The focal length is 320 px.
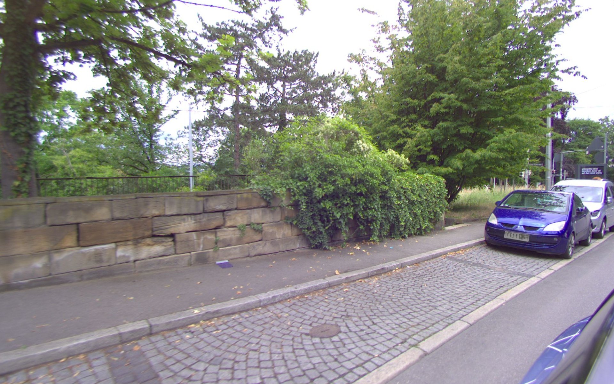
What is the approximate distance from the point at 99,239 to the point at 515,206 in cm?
865

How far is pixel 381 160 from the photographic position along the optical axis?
8.84m

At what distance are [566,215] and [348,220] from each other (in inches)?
190

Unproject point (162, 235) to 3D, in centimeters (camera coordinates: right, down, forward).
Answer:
(-205, 67, 463)

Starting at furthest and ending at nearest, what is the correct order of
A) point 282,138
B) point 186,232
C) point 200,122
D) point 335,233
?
point 200,122, point 282,138, point 335,233, point 186,232

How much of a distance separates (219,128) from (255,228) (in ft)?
71.0

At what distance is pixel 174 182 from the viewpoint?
23.6m

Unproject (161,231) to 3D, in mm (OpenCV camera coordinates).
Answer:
(-2027, 590, 4550)

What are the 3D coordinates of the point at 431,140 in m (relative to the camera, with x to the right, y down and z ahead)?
(4.68, -1.68, 11.52)

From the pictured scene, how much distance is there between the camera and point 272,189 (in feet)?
18.7

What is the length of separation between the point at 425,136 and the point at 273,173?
6869 mm

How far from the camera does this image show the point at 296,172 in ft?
20.6

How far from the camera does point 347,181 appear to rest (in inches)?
257

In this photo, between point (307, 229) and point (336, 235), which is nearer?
point (307, 229)

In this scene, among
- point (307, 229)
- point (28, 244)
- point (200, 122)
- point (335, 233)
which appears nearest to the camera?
point (28, 244)

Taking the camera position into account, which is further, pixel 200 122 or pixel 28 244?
pixel 200 122

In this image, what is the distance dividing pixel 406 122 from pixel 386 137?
5.09 feet

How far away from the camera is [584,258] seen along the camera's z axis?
6.87 m

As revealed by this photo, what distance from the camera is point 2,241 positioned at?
138 inches

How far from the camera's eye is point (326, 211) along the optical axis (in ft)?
20.6

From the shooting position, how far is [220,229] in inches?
202

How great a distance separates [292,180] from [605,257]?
702 centimetres

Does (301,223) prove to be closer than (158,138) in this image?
Yes
